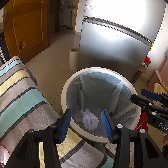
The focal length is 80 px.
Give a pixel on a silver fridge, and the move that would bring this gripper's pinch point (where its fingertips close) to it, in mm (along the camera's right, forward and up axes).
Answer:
(114, 51), offset (191, 344, 263)

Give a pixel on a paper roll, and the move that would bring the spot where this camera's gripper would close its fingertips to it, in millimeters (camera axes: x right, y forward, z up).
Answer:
(74, 58), offset (-114, 690, 325)

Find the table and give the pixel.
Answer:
[14, 93]

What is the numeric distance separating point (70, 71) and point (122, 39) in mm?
698

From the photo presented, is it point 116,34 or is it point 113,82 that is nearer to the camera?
point 113,82

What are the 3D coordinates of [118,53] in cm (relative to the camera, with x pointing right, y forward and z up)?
(22.6, 46.5, 20.6)

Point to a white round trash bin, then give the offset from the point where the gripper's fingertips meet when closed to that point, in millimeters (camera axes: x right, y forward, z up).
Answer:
(64, 90), offset (-56, 77, 28)

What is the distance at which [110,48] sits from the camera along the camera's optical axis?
0.467 m

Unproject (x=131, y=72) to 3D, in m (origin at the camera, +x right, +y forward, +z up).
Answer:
(0.354, 0.517, 0.091)

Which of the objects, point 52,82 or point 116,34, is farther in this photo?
point 52,82

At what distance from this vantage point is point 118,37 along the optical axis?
392mm

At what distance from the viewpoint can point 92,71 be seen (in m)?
0.275

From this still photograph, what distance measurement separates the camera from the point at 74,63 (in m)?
0.880

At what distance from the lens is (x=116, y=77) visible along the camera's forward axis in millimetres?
277

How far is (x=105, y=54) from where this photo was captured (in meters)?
0.516

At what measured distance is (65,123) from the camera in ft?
0.274

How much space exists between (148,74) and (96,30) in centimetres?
105.6

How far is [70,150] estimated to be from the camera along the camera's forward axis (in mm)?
87

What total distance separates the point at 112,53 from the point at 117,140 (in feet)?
1.724

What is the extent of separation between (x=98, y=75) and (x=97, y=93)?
83 millimetres

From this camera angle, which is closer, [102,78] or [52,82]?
[102,78]
